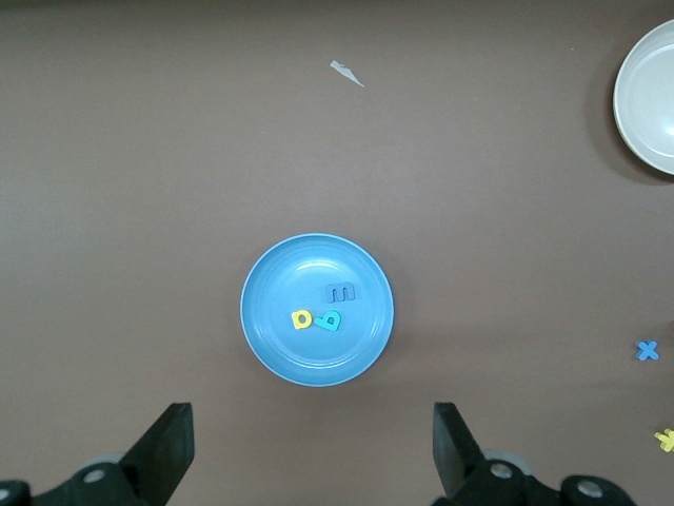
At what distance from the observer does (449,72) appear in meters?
0.53

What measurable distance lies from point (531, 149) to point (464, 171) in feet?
0.30

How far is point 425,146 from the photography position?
0.54 meters

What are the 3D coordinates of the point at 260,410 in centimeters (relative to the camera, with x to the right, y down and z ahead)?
(-10.9, 20.8, 55.5)

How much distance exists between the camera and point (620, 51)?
20.58 inches

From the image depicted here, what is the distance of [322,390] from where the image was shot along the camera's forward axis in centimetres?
55.0

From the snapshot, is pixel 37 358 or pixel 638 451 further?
pixel 37 358

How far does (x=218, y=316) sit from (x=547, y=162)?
482 millimetres

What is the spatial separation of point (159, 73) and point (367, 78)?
28.2 centimetres

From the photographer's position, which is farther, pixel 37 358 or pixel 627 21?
pixel 37 358

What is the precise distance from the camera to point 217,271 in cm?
55.4

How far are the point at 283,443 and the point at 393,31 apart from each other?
0.57 metres

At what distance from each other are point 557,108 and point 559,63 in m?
0.06

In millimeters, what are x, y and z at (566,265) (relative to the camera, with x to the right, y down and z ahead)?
(296, 10, 532)

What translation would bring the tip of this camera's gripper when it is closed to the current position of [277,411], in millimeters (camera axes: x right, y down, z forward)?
(-75, 147, 390)

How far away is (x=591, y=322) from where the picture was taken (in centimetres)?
53.2

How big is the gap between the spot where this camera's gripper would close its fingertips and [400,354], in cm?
39.6

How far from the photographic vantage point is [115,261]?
1.837 ft

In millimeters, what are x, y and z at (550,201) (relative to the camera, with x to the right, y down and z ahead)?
(275, -73, 531)

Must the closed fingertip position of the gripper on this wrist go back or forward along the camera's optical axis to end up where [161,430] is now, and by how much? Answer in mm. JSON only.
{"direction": "back", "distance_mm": 37}

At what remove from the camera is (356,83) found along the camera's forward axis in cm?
53.9

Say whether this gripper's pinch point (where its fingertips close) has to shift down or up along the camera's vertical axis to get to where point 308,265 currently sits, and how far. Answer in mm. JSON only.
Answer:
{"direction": "up", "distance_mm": 52}

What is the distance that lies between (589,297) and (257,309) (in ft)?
1.43

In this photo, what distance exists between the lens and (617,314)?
1.739 ft
